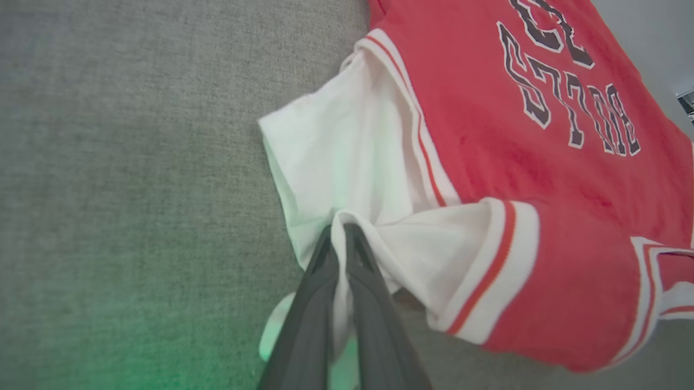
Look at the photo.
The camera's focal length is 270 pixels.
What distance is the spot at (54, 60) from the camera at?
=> Roughly 3.1 inches.
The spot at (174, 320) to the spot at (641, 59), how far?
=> Roughly 17.2 inches.
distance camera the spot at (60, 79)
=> Roughly 3.1 inches.
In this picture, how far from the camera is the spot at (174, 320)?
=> Roughly 2.8 inches.
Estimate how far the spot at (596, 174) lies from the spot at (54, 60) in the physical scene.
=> Roughly 9.6 inches.
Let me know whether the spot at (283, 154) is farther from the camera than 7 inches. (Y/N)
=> N.
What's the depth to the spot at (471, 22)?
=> Roughly 5.6 inches.
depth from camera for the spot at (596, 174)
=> Roughly 5.7 inches.
